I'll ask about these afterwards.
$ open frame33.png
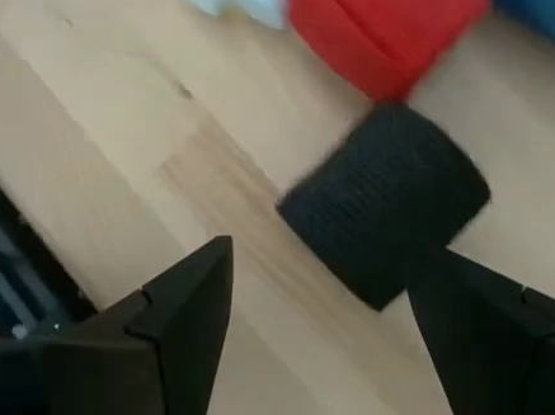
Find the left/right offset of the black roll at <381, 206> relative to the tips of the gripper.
1.8 cm right
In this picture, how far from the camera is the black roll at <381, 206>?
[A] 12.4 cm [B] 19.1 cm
A
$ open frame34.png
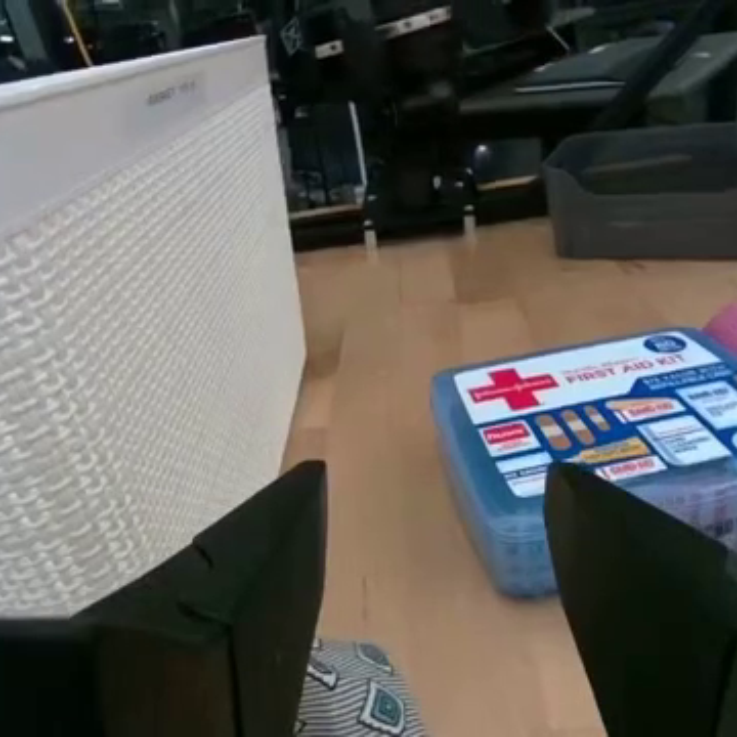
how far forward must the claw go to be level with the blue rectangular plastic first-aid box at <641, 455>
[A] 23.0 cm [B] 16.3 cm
B
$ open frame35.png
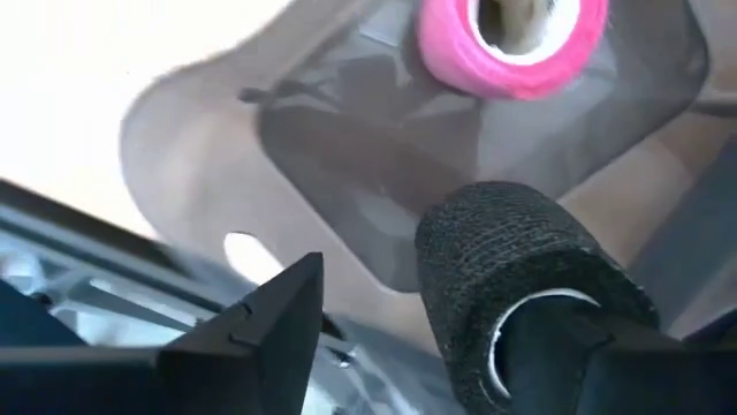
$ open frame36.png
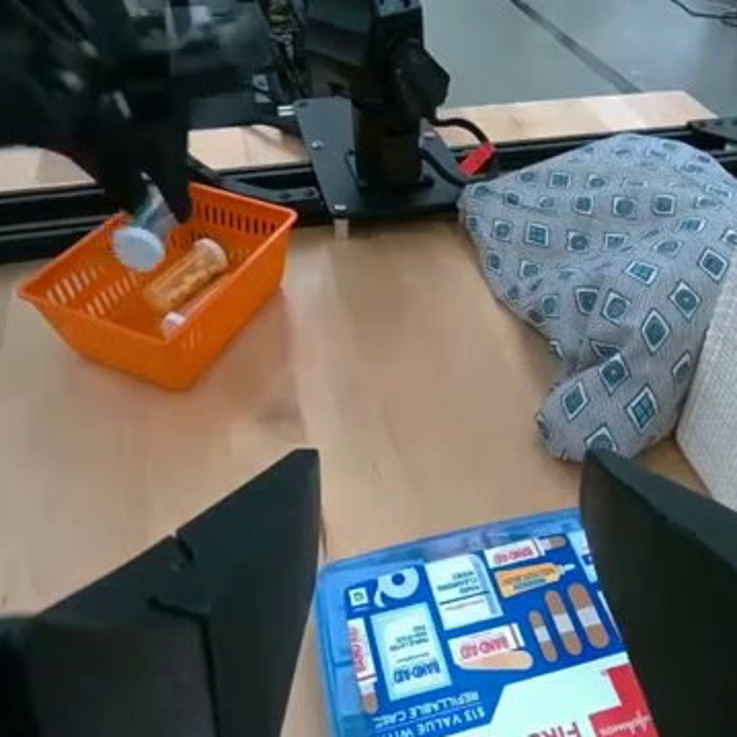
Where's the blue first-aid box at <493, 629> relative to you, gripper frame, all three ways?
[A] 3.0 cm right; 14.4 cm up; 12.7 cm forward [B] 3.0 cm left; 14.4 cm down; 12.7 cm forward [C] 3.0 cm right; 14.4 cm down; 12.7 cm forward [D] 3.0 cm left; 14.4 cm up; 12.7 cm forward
C
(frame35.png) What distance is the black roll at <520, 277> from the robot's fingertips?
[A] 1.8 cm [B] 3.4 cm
B
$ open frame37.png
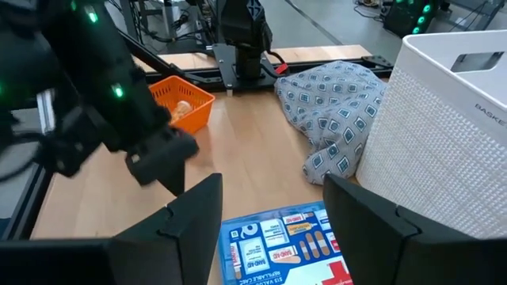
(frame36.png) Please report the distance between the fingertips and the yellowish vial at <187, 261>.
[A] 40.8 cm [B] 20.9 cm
A
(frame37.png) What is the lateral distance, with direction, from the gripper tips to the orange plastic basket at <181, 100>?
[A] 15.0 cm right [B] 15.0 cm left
B
